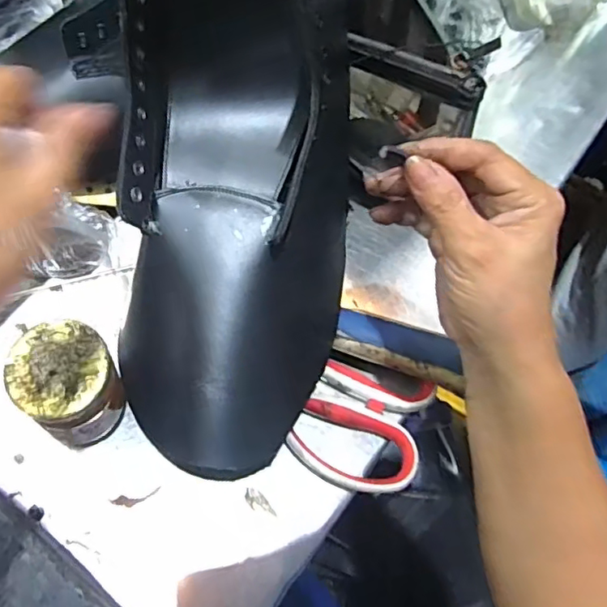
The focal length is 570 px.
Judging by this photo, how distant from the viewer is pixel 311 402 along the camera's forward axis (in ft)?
1.268

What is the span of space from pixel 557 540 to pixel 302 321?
17.9 centimetres

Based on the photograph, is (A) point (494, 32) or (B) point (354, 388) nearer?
(B) point (354, 388)

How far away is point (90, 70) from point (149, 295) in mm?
171

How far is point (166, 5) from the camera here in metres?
0.325

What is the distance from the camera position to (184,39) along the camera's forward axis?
0.340 m

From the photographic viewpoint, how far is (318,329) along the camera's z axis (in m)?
0.387

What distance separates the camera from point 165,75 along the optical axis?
342 mm

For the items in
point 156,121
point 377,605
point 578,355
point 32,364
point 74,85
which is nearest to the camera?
point 32,364

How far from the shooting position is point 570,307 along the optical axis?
934mm

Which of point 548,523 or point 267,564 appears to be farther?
point 267,564

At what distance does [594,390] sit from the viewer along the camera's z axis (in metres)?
1.337

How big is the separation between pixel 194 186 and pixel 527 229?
183mm

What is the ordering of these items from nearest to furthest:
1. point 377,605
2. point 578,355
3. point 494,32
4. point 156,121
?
point 156,121 → point 494,32 → point 377,605 → point 578,355

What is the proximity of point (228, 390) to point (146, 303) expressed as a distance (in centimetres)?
7.5

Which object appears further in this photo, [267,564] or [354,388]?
[354,388]

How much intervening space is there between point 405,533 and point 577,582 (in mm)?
411

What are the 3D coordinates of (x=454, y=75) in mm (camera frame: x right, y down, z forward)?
(84, -133, 350)

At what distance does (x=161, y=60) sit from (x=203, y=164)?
6.7 centimetres

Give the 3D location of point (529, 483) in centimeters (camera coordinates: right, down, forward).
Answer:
(11.2, 9.1, 31.7)

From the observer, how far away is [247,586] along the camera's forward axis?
0.346m

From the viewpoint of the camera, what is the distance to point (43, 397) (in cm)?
29.8

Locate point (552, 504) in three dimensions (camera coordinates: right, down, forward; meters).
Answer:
(0.122, 0.101, 0.315)
